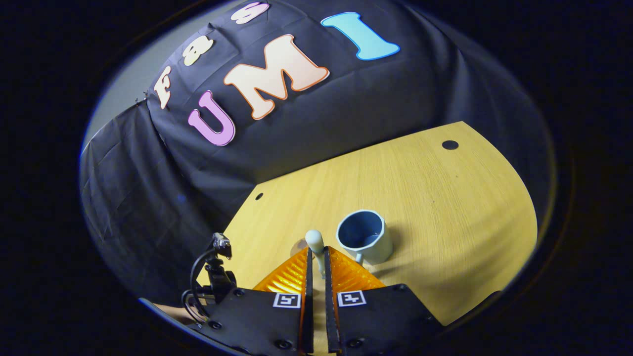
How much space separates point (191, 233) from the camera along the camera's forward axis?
2.473 feet

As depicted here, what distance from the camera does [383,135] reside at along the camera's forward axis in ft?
1.82

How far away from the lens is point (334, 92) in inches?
19.12

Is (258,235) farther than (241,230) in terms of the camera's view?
No

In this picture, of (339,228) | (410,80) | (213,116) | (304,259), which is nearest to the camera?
(304,259)

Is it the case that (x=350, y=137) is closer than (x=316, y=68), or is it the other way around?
(x=316, y=68)

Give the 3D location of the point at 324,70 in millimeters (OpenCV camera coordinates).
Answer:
(28, -453, 433)

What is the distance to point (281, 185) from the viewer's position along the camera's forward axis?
73.9 centimetres

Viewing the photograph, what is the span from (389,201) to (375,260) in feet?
0.57

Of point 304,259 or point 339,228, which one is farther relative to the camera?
point 339,228

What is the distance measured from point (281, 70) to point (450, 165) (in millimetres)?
658

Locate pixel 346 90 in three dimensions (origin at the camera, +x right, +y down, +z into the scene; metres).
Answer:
(0.108, -0.371, 0.472)

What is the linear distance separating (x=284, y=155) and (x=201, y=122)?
483 mm

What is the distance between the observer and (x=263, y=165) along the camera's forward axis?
0.77 metres

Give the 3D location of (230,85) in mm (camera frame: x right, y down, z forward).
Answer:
(-369, -471, 485)

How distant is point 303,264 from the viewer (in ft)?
0.35

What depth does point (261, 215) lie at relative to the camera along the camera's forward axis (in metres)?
0.60

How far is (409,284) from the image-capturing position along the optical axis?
17.0 centimetres

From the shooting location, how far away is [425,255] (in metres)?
0.19

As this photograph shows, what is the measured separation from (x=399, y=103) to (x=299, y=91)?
0.37 m

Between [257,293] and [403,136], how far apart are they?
2.149 ft

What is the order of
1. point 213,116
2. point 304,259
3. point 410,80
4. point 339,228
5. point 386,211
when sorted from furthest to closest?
point 213,116 > point 410,80 > point 386,211 > point 339,228 > point 304,259

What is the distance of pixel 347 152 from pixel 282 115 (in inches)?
12.70
